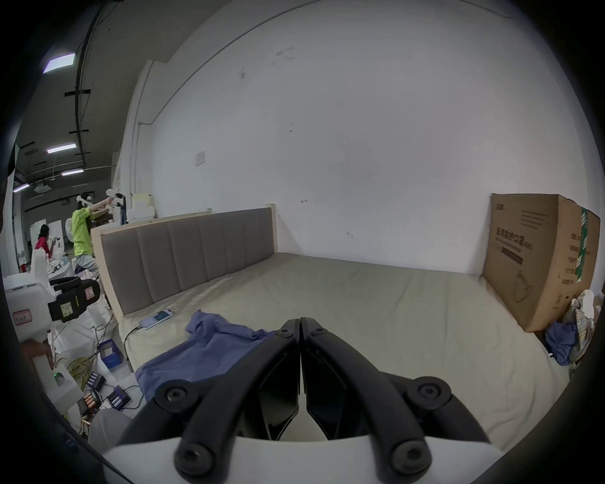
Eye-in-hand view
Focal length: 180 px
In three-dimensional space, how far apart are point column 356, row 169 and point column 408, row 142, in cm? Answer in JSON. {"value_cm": 38.0}
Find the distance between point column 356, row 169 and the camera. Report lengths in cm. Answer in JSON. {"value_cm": 103.5}
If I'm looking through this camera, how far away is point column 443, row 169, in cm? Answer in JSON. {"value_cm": 77.1}
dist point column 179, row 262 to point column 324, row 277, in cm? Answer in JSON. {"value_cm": 73.8}
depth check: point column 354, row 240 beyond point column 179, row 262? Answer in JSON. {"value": true}
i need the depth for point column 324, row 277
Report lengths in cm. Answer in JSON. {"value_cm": 91.5}
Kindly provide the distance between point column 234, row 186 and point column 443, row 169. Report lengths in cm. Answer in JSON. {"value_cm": 166.4}
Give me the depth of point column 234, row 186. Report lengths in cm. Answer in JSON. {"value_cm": 156.5}
